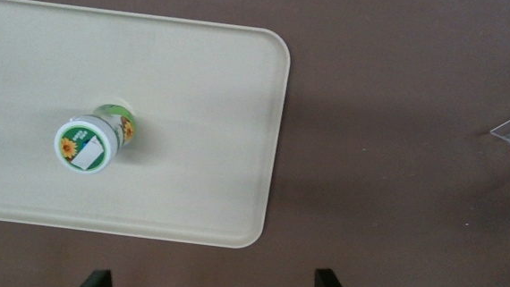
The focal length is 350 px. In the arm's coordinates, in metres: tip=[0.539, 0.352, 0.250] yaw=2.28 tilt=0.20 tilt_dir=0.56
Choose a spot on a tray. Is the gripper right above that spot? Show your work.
Tray: at (32, 65)
Where the gripper would land: (235, 127)
Offset right in the picture ≈ -0.224 m
Offset up in the picture ≈ 0.076 m
Picture right, in the arm's axes = (cos(yaw), sin(yaw)) = (cos(2.28), sin(2.28)) = (-0.651, 0.759)
Picture up, in the arm's axes = (-sin(yaw), cos(yaw)) = (-0.759, -0.651)
Move = offset right × picture right + offset up × picture up = -0.224 × (-0.651, 0.759) + 0.076 × (-0.759, -0.651) = (0.088, -0.219) m
New position = tip + move = (0.539, 0.352) + (0.088, -0.219) = (0.627, 0.133) m
Distance to move = √(0.088² + (-0.219)²) = 0.236 m
Lined up (within 0.02 m)? 0.236 ≥ 0.02, so no
